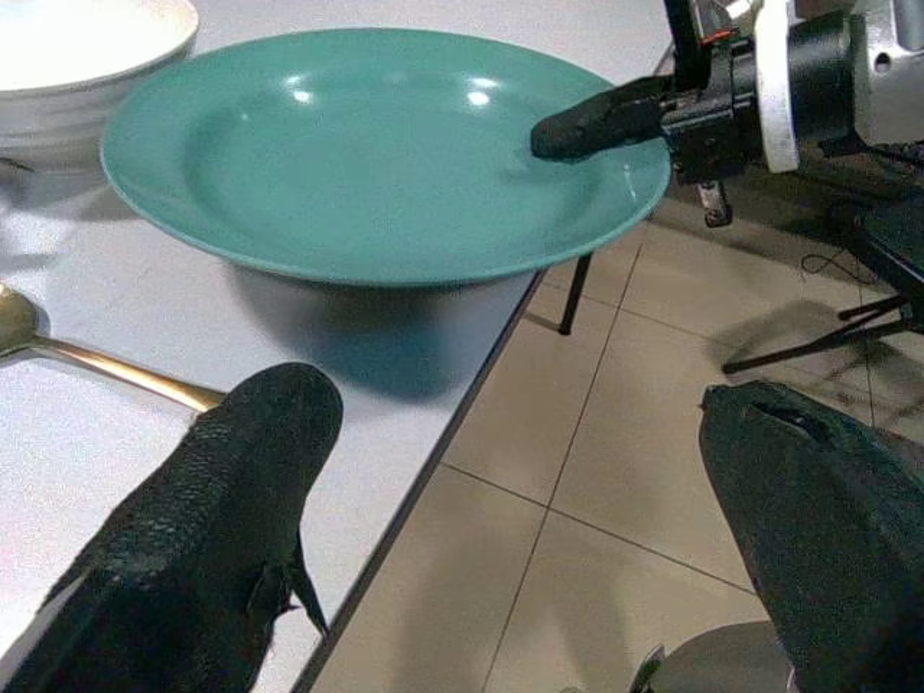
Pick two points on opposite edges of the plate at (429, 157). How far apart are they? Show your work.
Real size ≈ 21.4 cm
Opposite edges: (103, 157), (667, 157)
Size in pixels = 667 − 103 = 564 px
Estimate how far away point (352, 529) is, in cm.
18.3
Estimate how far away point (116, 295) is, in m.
0.239
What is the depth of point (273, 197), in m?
0.254
